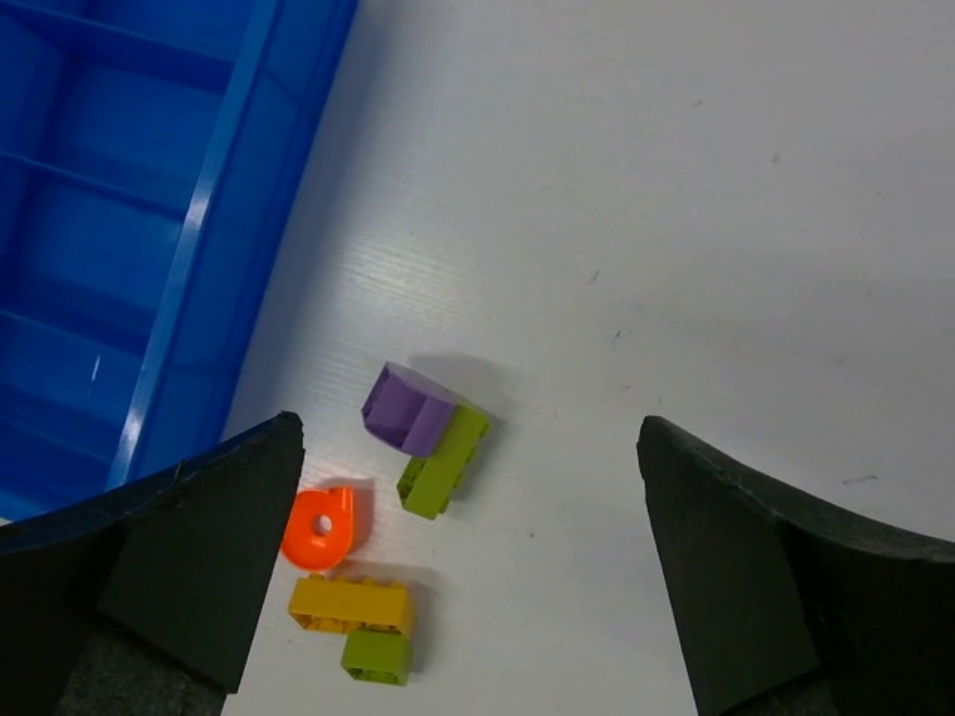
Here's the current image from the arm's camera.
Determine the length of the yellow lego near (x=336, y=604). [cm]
About 6.8 centimeters.
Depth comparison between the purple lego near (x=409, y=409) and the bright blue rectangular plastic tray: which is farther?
It would be the bright blue rectangular plastic tray.
